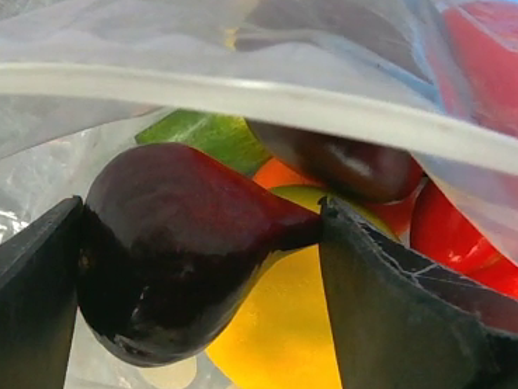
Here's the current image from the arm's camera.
Suppose a depth sensor's output is colored so far things are bright and near things are dark. Which of the dark maroon fruit at pixel (183, 232) or the yellow fruit at pixel (273, 351) shows up brighter?
The yellow fruit
If the dark maroon fruit at pixel (183, 232) is handed over to where the yellow fruit at pixel (273, 351) sits, which way does it travel in the image, left or right?
Right
In an unmirrored copy of the camera image, which side of the dark maroon fruit at pixel (183, 232) would the yellow fruit at pixel (273, 351) appear on: left or right?
Right
If the dark maroon fruit at pixel (183, 232) and the yellow fruit at pixel (273, 351) were towed in a line straight toward the camera, would the yellow fruit at pixel (273, 351) be in front?
No
With y growing downward, would a filter keeping objects whose y is smaller than the y of the yellow fruit at pixel (273, 351) keep the dark maroon fruit at pixel (183, 232)?
Yes
